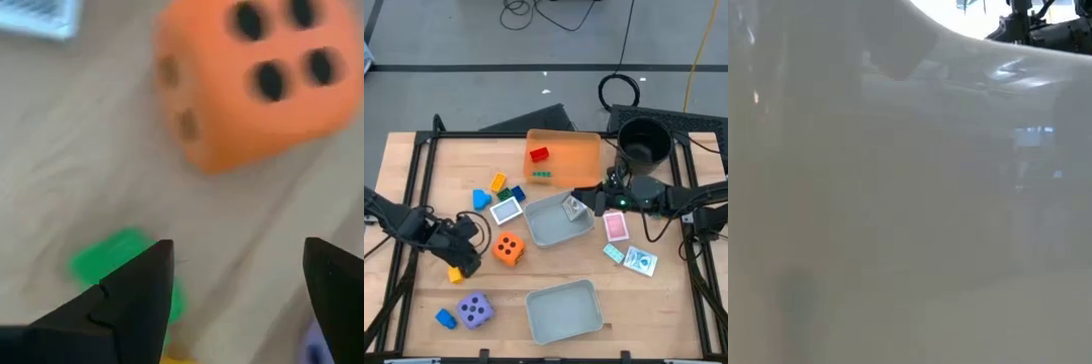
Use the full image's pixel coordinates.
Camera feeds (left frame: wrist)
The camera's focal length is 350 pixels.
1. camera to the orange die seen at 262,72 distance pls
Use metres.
0.137 metres
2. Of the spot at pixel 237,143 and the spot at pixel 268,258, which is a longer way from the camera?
the spot at pixel 268,258
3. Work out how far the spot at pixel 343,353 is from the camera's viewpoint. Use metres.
0.079 metres
